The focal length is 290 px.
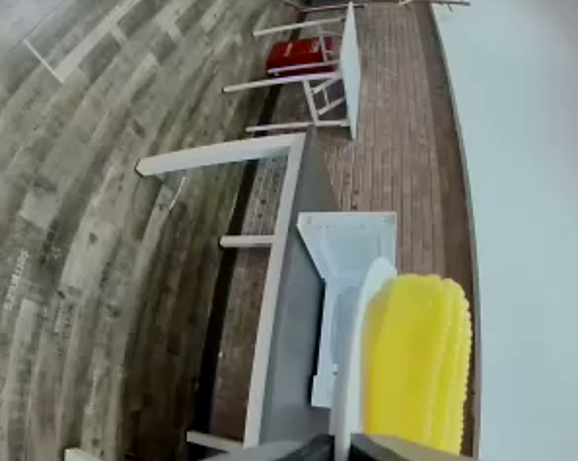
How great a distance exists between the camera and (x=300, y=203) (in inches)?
32.20

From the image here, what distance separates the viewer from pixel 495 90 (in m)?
1.720

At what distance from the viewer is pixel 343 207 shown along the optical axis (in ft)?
5.683

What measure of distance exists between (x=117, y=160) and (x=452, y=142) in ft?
6.033

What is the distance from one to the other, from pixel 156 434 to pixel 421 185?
1.935m

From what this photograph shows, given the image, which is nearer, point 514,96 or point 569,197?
point 569,197

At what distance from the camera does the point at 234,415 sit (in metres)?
1.346

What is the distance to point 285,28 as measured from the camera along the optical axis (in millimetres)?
2120

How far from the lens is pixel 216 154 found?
1.068 m

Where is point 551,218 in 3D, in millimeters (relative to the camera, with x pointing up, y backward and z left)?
(132, -1186, -1345)

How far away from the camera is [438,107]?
75.93 inches

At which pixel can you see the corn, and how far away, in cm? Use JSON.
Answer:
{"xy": [415, 362], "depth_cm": 11.9}

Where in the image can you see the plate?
[347, 390]

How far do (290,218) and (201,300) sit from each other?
3.323ft

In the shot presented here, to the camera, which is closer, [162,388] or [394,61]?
[162,388]

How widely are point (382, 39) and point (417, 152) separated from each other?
1.483m

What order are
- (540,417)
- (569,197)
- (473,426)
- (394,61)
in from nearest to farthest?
1. (540,417)
2. (473,426)
3. (569,197)
4. (394,61)

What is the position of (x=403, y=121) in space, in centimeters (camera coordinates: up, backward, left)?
(78.3, -194.3, -76.4)

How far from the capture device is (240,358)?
148.4cm
